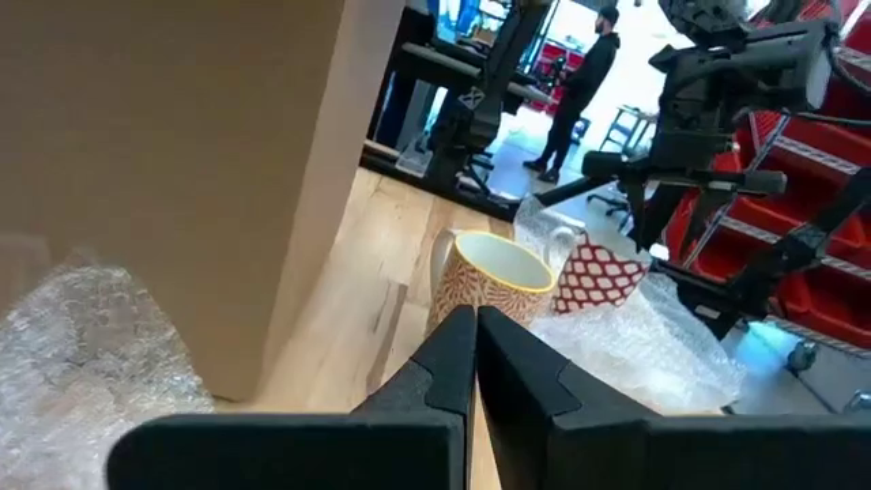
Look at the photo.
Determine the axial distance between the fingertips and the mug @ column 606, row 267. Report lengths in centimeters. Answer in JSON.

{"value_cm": 35.3}

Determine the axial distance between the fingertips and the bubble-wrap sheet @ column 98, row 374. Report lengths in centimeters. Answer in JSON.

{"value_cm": 6.6}

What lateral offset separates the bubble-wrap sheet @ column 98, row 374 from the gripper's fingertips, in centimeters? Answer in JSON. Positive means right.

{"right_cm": -16.2}

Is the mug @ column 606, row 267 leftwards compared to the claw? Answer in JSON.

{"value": false}

